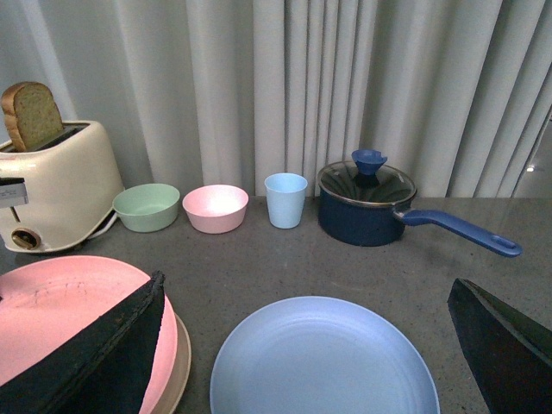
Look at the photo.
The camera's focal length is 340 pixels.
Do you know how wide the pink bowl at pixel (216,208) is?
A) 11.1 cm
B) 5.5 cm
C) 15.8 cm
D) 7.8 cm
A
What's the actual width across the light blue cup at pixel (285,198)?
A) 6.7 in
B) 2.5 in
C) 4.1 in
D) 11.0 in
B
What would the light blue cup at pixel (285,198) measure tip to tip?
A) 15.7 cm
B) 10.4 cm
B
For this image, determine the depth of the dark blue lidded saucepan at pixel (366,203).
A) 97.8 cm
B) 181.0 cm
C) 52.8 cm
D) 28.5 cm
C
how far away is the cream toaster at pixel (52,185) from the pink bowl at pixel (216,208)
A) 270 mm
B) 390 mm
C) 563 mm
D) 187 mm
A
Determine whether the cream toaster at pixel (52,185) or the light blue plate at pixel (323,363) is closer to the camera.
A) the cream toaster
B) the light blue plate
B
